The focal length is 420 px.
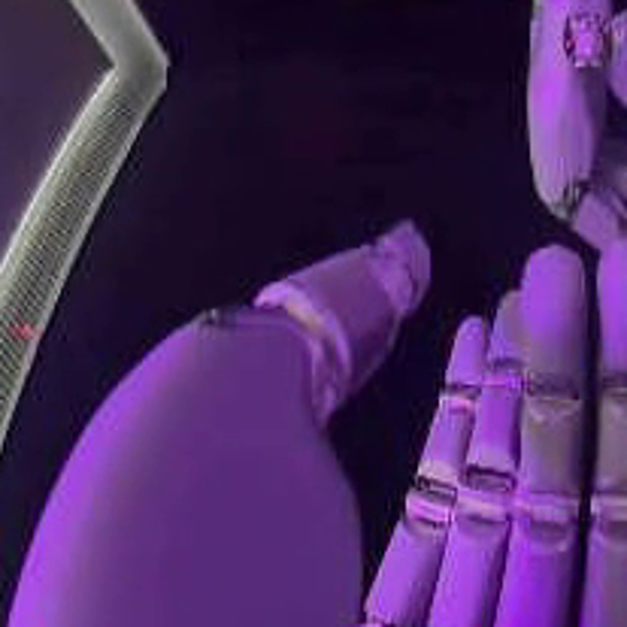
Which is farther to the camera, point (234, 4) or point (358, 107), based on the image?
point (234, 4)

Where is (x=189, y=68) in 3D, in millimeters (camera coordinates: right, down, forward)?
(-487, -781, 1513)

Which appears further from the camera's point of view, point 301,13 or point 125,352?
point 301,13

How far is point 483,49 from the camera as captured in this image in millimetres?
903

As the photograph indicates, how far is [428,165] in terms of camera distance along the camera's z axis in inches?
32.64

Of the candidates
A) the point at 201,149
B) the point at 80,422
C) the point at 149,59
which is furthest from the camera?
the point at 149,59

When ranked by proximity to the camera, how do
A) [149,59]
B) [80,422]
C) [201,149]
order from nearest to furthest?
1. [80,422]
2. [201,149]
3. [149,59]

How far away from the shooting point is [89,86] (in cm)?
137.7

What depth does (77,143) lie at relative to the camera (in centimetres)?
131.0

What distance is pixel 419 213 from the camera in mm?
786

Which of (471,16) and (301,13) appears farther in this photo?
(301,13)

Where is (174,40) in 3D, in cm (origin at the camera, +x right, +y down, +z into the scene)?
(-60.7, -96.7, 164.6)

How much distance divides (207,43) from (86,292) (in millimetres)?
933

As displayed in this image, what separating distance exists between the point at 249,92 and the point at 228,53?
311 mm

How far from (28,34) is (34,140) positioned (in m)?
0.35

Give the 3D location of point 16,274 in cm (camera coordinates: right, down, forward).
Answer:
(-93.9, -13.3, 113.1)

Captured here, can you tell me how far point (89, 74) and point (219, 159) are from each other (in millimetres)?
745

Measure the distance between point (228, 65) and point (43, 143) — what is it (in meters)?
0.67

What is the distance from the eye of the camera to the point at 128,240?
1.17 metres

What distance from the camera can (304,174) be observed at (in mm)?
970

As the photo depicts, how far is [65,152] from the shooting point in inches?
50.31

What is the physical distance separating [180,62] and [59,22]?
1.657 feet

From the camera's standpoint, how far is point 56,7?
1.28 meters
